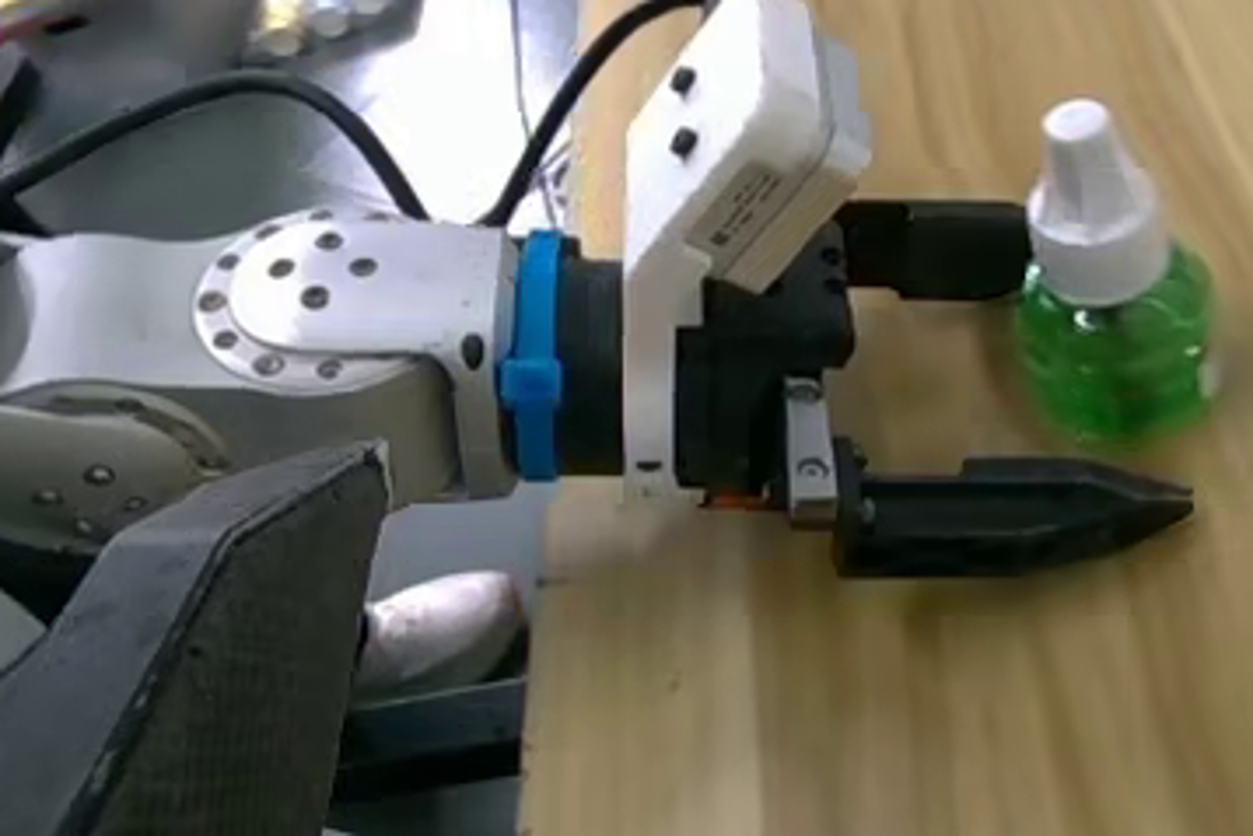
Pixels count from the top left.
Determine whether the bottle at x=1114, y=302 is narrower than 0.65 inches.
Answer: no
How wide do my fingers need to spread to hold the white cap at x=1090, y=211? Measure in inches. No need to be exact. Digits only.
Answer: 1
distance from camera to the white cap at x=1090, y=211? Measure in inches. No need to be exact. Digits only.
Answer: 11
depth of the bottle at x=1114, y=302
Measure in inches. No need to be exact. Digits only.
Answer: 11
